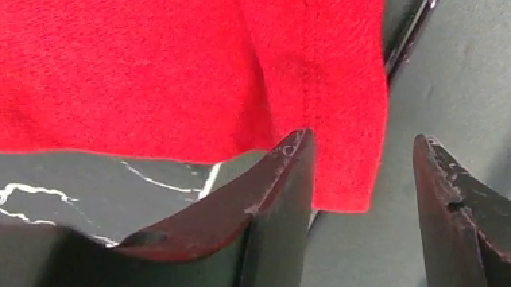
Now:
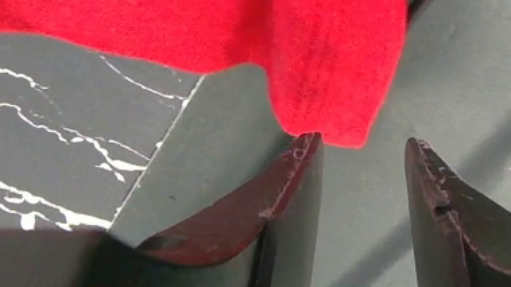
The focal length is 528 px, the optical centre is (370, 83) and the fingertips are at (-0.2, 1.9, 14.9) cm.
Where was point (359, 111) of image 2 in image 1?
[358, 173]
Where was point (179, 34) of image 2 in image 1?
[189, 129]
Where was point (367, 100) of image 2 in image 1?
[364, 162]
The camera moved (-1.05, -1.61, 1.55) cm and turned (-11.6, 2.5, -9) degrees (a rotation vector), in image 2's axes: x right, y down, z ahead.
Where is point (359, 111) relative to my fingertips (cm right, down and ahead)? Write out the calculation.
Match in image 1: (358, 173)
Lens distortion: small
Corrected for the turn = (358, 173) rotated by (11.6, -2.5, 9) degrees = (330, 61)
Shift in y = 61 - 111 = -50 px
Pixels from centre = 61 - 83 = -22 px
Depth = (focal length * move down - pixels from centre * move ahead) / shift = (528 * (-1.61) - (-22) * 1.55) / (-50) = (-850.08 - (-34.1)) / (-50) = -815.98 / (-50) = 16.3 cm
Right of the camera = (x - centre x) * depth / focal length = (359 - 370) * 16.3 / 528 = -0.3 cm
Down from the camera = (y - centre y) * depth / focal length = (111 - 83) * 16.3 / 528 = 0.9 cm
From the fingertips = (right, down, depth) - fingertips = (-0.3, 0.9, 16.3) - (-0.2, 1.9, 14.9) = (-0.1, -1.0, 1.4) cm
Between the fingers? no
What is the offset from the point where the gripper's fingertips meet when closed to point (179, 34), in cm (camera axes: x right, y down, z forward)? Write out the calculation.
Match in image 1: (189, 129)
Lens distortion: small
Corrected for the turn = (189, 129) rotated by (11.6, -2.5, 9) degrees = (165, -10)
Shift in y = -10 - 34 = -44 px
Pixels from centre = -10 - 83 = -93 px
Depth = (focal length * move down - pixels from centre * move ahead) / shift = (528 * (-1.61) - (-93) * 1.55) / (-44) = (-850.08 - (-144.15)) / (-44) = -705.93 / (-44) = 16.0 cm
Right of the camera = (x - centre x) * depth / focal length = (179 - 370) * 16.0 / 528 = -5.8 cm
Down from the camera = (y - centre y) * depth / focal length = (34 - 83) * 16.0 / 528 = -1.5 cm
From the fingertips = (right, down, depth) - fingertips = (-5.8, -1.5, 16.0) - (-0.2, 1.9, 14.9) = (-5.6, -3.4, 1.1) cm
Between the fingers? no
